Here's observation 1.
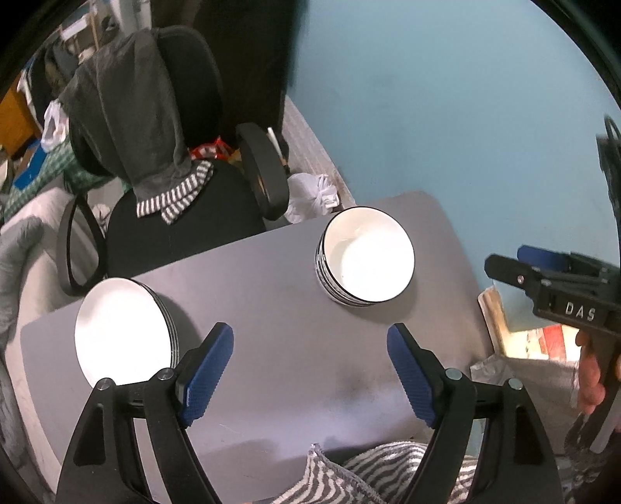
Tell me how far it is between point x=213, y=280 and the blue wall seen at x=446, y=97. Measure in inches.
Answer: 19.0
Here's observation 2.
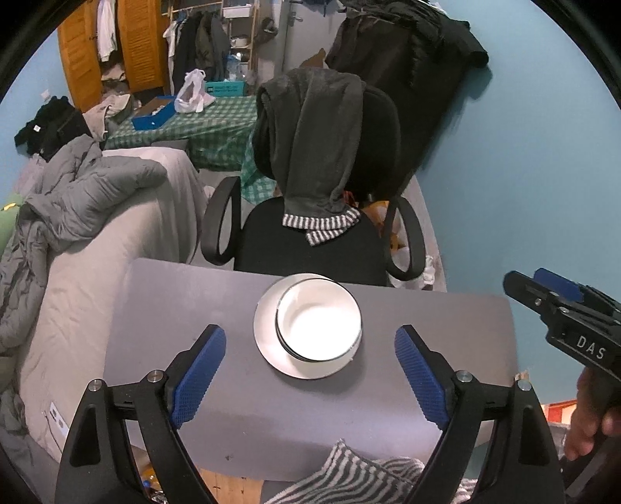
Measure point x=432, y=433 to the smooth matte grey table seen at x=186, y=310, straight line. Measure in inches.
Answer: 21.0
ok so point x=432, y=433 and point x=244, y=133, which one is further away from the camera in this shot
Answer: point x=244, y=133
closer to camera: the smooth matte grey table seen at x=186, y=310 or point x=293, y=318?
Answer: point x=293, y=318
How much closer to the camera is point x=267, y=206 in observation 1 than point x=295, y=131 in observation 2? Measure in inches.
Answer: 6.5
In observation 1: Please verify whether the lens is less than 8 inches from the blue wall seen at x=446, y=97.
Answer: No
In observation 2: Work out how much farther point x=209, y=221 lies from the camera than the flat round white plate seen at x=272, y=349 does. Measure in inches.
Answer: 8.5
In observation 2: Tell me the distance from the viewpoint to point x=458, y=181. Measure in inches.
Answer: 29.3
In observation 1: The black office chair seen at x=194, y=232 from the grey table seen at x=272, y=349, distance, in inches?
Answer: 16.2
